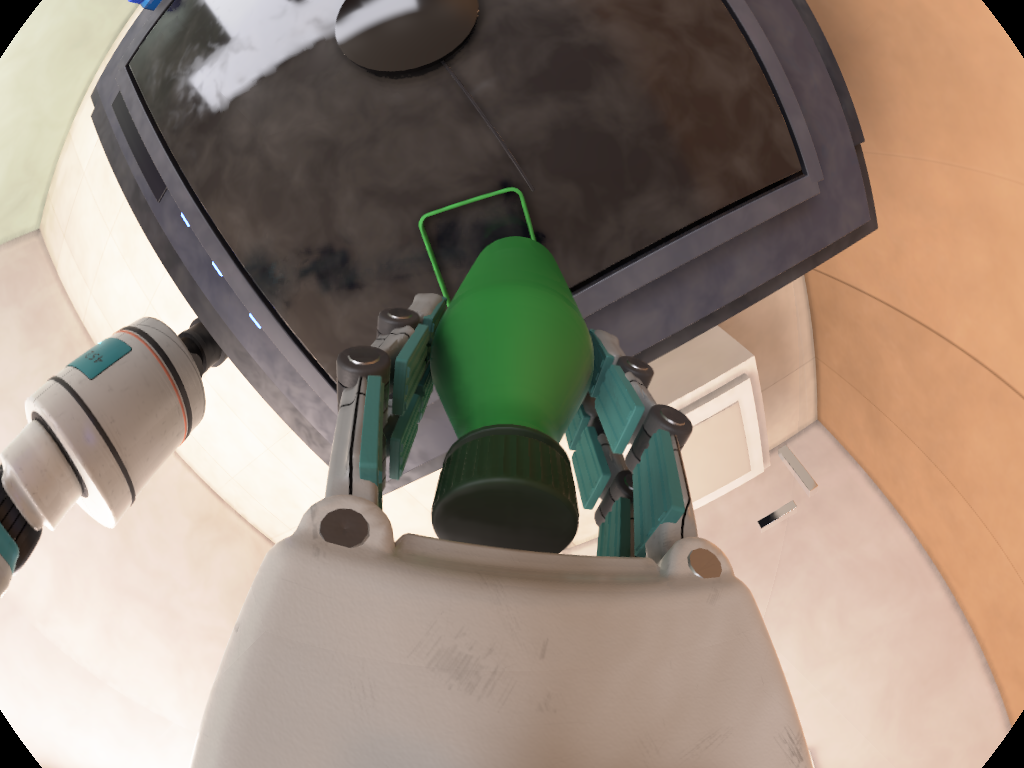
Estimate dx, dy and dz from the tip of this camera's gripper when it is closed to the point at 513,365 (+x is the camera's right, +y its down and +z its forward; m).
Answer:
(0.002, -0.004, -0.048)

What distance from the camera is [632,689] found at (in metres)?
0.033

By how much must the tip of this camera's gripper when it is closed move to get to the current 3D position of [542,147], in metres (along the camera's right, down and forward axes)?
(0.026, -0.190, 0.104)

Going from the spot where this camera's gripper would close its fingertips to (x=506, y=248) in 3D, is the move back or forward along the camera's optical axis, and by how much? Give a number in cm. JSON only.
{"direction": "forward", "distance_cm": 4.7}

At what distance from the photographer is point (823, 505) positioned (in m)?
1.211

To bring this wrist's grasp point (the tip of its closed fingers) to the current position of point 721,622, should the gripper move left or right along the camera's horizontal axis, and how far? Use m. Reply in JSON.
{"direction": "right", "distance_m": 0.035}

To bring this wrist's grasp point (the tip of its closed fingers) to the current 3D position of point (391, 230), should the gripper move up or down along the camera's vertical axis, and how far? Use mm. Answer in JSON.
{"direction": "up", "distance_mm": 131}

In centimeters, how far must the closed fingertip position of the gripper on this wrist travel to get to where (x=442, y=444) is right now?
30.7

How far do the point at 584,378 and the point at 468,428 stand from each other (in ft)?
0.160

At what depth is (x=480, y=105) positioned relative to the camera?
0.765 feet

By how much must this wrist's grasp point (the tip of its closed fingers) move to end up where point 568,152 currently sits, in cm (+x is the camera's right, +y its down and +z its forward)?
(4.8, -18.7, 10.5)

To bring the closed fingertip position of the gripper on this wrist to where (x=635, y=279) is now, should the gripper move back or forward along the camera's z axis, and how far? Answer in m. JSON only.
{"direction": "forward", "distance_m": 0.162}

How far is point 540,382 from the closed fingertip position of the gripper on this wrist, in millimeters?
50

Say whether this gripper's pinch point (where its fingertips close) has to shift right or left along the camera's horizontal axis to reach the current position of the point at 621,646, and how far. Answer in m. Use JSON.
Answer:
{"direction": "right", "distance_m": 0.016}

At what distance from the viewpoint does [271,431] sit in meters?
1.511

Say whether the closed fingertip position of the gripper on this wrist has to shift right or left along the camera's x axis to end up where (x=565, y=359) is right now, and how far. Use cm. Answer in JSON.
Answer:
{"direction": "right", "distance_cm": 1.8}

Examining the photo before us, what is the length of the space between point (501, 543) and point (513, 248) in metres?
0.161

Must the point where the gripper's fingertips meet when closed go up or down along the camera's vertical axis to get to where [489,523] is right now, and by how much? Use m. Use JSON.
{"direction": "down", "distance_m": 0.030}

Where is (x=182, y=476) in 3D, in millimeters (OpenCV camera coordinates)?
(-2071, 581, 1587)

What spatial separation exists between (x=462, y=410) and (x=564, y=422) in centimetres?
2.9
